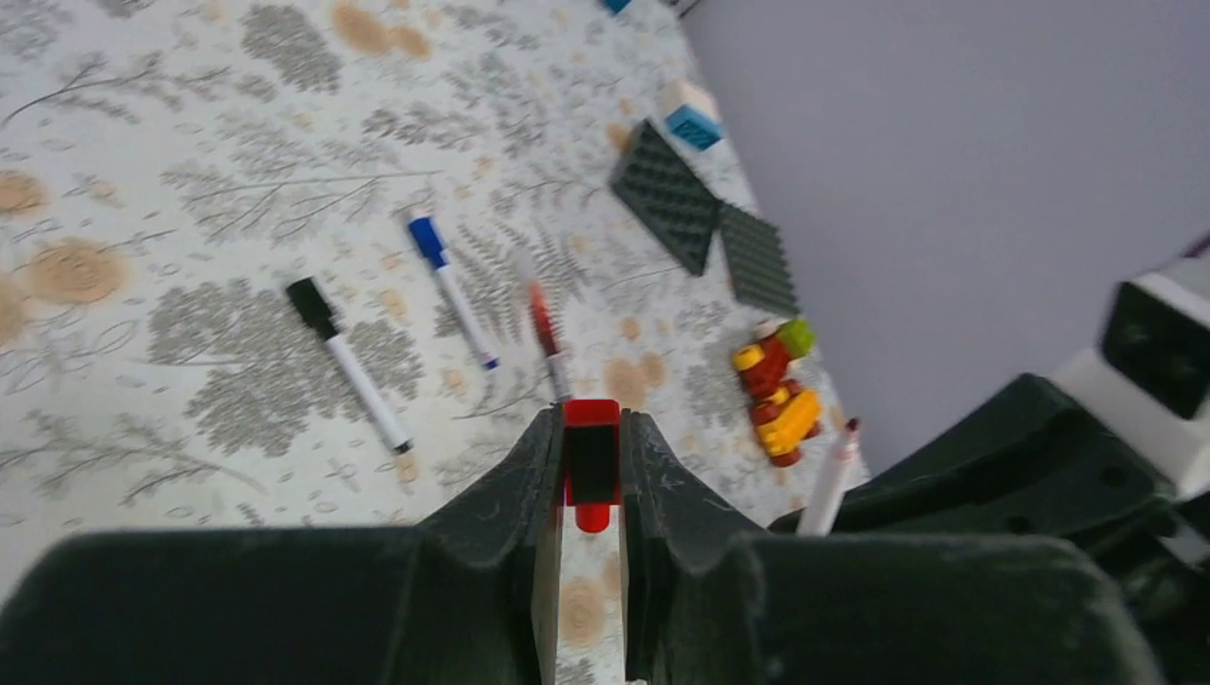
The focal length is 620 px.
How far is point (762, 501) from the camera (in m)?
0.56
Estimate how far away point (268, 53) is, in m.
0.36
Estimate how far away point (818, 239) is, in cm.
78.5
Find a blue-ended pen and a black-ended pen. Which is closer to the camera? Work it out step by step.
Blue-ended pen: pixel (417, 220), depth ≈ 38.1 cm
Black-ended pen: pixel (313, 307), depth ≈ 31.4 cm
Depths: 31.4 < 38.1
Answer: black-ended pen
